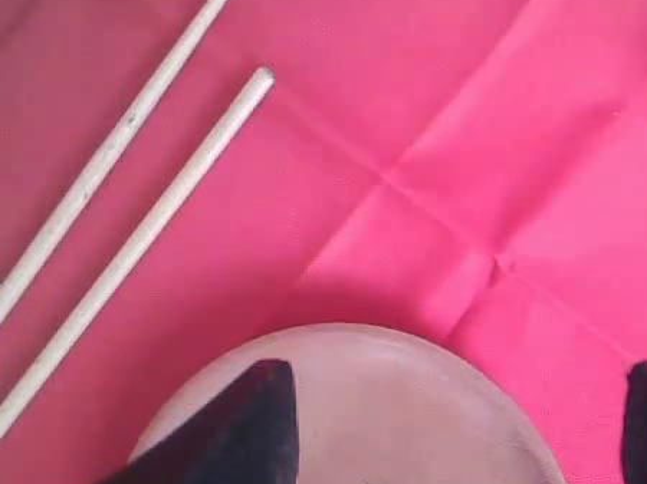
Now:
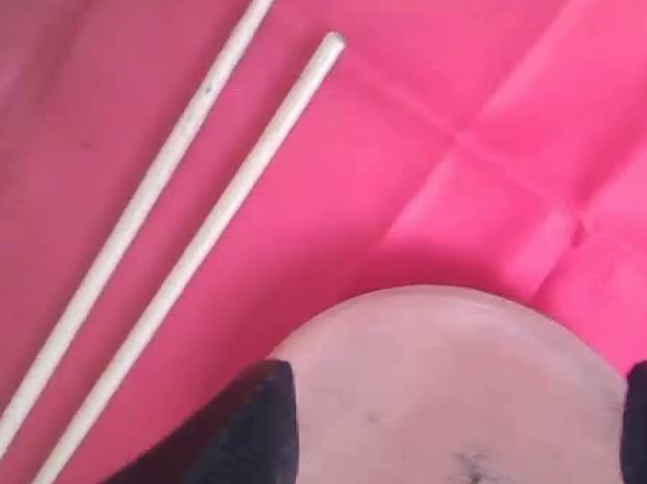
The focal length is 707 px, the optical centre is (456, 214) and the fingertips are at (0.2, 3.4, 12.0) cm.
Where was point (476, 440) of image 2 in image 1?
[383, 479]
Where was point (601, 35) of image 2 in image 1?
[524, 83]
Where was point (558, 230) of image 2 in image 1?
[475, 270]
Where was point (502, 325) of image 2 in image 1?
[415, 363]
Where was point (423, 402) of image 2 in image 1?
[332, 441]
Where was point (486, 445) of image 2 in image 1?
out of view
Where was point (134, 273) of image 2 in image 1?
[41, 300]
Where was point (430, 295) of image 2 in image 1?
[346, 332]
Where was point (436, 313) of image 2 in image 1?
[350, 350]
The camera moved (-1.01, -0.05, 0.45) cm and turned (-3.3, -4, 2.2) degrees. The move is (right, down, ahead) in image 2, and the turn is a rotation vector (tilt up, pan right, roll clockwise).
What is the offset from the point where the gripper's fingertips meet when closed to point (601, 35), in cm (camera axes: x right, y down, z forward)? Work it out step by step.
Match in image 1: (524, 83)
Lens distortion: small
With the camera's turn undone = (524, 83) rotated by (3.3, 4, -2.2) degrees = (569, 35)
Parallax in x = 569 - 601 = -32 px
Pixels from centre = 569 - 456 = 113 px
Depth = (focal length * move right - pixels from centre * move ahead) / parallax = (707 * (-1.01) - 113 * 0.45) / (-32) = (-714.07 - 50.85) / (-32) = -764.92 / (-32) = 23.9 cm
Right of the camera = (x - centre x) * depth / focal length = (601 - 456) * 23.9 / 707 = 4.9 cm
Down from the camera = (y - centre y) * depth / focal length = (35 - 214) * 23.9 / 707 = -6.1 cm
From the fingertips = (right, down, depth) - fingertips = (4.9, -6.1, 23.9) - (0.2, 3.4, 12.0) = (4.7, -9.5, 11.9) cm
If I closed now, would that point be between the fingertips? no
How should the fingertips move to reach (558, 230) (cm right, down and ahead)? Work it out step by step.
Match in image 1: (475, 270)
Lens distortion: small
With the camera's turn undone = (475, 270) rotated by (3.3, 4, -2.2) degrees = (526, 228)
Parallax in x = 526 - 558 = -32 px
Pixels from centre = 526 - 456 = 70 px
Depth = (focal length * move right - pixels from centre * move ahead) / parallax = (707 * (-1.01) - 70 * 0.45) / (-32) = (-714.07 - 31.5) / (-32) = -745.57 / (-32) = 23.3 cm
Right of the camera = (x - centre x) * depth / focal length = (558 - 456) * 23.3 / 707 = 3.4 cm
Down from the camera = (y - centre y) * depth / focal length = (230 - 214) * 23.3 / 707 = 0.5 cm
From the fingertips = (right, down, depth) - fingertips = (3.4, 0.5, 23.3) - (0.2, 3.4, 12.0) = (3.2, -2.9, 11.3) cm
If I closed now, would that point be between the fingertips? no
